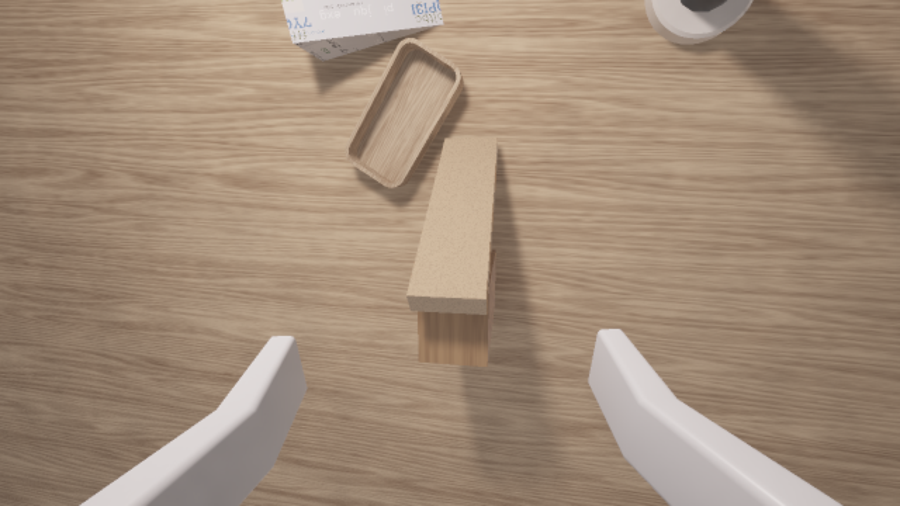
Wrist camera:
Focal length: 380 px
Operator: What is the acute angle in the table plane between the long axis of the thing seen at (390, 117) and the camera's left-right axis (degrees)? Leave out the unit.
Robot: 58
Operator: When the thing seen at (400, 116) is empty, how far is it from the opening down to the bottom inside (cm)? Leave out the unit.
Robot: 2.3
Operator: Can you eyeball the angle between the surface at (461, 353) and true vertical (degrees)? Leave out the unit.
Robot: 90
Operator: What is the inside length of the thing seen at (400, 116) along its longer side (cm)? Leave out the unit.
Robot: 13.5
